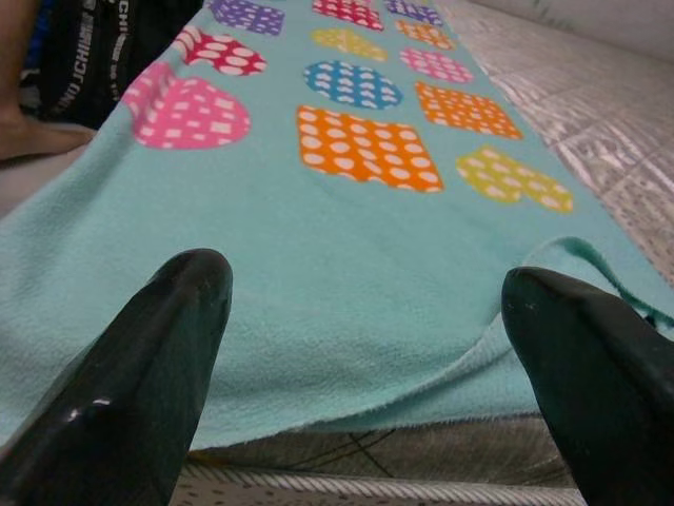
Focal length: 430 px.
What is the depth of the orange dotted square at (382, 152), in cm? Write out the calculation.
Actual span: about 13.6 cm
Edges: (300, 137), (433, 162)
Apparent span = sqrt((433 - 300)^2 + (162 - 137)^2) = 135 px
Depth = focal length * actual span / apparent span = 430 * 13.6 / 135 = 43.3 cm
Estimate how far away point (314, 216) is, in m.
0.319
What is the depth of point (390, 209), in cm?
35.2
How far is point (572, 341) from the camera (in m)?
0.075
